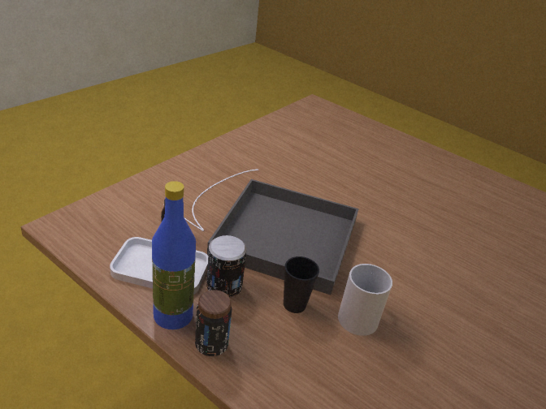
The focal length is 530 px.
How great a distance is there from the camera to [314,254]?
1.210m

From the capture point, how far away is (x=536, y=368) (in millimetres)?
1026

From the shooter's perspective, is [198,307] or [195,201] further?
[195,201]

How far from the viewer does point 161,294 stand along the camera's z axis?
941 mm

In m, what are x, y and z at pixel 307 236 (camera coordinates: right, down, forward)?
(0.081, 0.076, 1.259)

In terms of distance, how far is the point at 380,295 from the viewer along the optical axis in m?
0.976

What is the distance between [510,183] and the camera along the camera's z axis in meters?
1.572

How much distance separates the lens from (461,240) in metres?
1.323

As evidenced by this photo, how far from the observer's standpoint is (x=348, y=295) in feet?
3.301

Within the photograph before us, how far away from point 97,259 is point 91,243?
0.184 feet

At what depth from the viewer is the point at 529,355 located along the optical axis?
1.049 m

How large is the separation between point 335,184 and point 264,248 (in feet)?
1.160

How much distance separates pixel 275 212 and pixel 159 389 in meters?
0.969

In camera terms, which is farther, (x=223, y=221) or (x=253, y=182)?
(x=253, y=182)

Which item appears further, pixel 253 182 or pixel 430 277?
pixel 253 182

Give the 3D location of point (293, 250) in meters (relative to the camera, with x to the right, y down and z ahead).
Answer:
(0.047, 0.104, 1.212)

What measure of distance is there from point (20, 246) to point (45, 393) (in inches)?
32.79
